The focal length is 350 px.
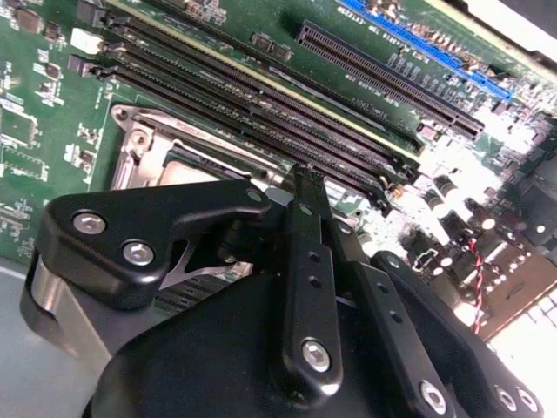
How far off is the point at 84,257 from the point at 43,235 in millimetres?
11

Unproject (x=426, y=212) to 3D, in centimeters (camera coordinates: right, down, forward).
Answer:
(7.9, 0.3, 18.2)

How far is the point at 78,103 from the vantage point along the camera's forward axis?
0.517ft

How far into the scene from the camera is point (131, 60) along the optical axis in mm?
143

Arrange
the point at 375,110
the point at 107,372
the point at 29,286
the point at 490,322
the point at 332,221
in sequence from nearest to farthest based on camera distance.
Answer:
1. the point at 107,372
2. the point at 29,286
3. the point at 332,221
4. the point at 375,110
5. the point at 490,322

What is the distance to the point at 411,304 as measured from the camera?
0.104m

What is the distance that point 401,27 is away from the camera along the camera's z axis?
12.5 centimetres

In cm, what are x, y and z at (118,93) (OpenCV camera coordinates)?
(-7.2, -5.1, 15.5)

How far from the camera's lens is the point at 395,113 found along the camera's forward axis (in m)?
0.155

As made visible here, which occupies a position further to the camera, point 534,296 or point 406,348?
point 534,296

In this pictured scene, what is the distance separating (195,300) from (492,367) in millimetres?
163

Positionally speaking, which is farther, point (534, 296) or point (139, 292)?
point (534, 296)

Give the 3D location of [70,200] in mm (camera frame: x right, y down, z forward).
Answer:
(-44, -1, 73)

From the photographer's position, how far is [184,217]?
0.088 m

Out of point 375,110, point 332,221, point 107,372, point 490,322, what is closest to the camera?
point 107,372

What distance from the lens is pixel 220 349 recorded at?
2.52 inches

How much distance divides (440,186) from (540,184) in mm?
46

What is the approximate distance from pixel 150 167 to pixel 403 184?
120 millimetres

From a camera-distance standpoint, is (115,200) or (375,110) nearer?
(115,200)

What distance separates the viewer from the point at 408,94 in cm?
14.3

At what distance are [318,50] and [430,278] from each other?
14.4cm

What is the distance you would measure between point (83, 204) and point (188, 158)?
0.093m

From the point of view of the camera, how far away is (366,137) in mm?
156
